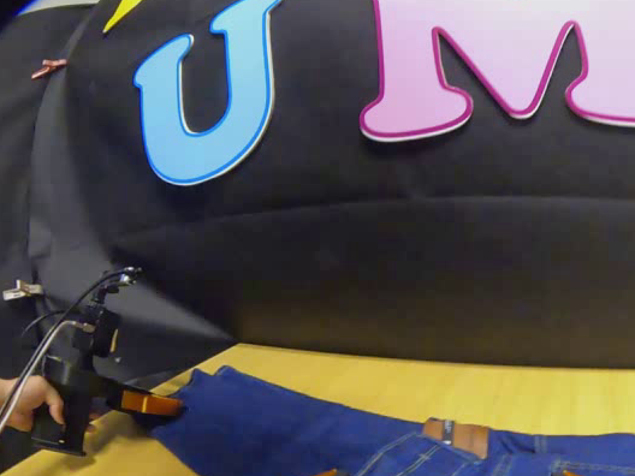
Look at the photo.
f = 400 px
Where along the depth axis is the surface at (542, 58), counting from the camera?
Answer: roughly 32.0 centimetres
How far away from the viewer does the surface at (570, 251) sit?
Answer: roughly 37.1 centimetres
Could you estimate how far the surface at (530, 379) is from the camera?
Answer: roughly 41.7 centimetres
From the viewpoint of this shot, is the surface at (227, 391) under 30 centimetres away? Yes or no?
Answer: no
Which of the surface at (381, 343) and the surface at (482, 232) is the camera farther from?
Answer: the surface at (381, 343)
What's the depth to the surface at (239, 82)?
Answer: roughly 50.8 centimetres
Determine the distance from the surface at (227, 391) to the surface at (530, 379).
Answer: roughly 41.7 centimetres
